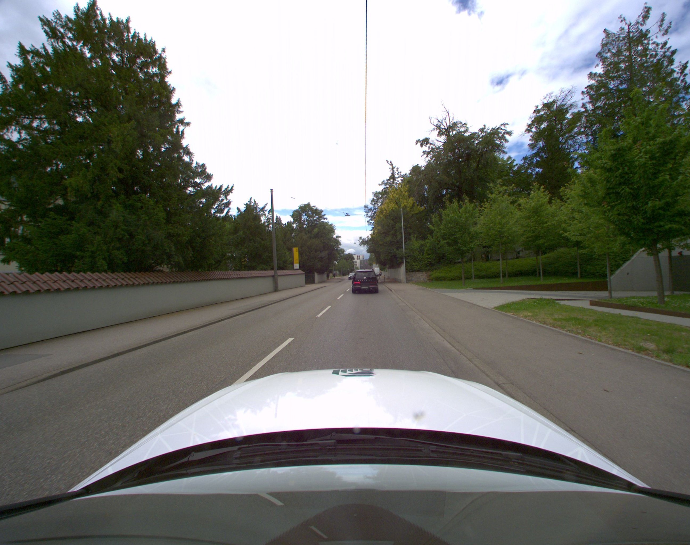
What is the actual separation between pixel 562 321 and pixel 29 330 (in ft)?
43.7

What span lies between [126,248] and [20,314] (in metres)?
4.37

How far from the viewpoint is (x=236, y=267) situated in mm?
23728

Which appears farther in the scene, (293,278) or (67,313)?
(293,278)

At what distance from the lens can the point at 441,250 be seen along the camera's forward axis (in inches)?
1079

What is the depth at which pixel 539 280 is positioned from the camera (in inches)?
797

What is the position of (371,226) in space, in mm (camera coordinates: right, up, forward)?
(3040, 6249, 36493)

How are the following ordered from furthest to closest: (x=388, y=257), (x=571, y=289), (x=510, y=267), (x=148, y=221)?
(x=388, y=257) → (x=510, y=267) → (x=571, y=289) → (x=148, y=221)

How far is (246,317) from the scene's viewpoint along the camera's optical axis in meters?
10.1

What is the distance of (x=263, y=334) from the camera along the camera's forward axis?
670 cm

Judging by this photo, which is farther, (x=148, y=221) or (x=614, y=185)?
(x=148, y=221)

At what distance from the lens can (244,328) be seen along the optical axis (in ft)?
25.1

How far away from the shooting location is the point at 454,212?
17.9 m

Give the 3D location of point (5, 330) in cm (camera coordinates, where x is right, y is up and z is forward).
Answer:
(-804, -136, 603)

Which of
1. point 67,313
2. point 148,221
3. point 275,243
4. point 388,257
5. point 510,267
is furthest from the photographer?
point 388,257

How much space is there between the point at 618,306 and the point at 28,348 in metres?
16.5

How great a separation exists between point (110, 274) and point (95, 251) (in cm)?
88

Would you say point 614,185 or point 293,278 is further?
point 293,278

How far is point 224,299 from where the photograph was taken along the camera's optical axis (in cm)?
1535

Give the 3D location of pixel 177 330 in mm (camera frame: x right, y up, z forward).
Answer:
(-5145, -1755, 7688)

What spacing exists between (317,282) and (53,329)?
36.4 metres

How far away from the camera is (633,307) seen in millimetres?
8039

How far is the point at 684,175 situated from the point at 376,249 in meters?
25.0
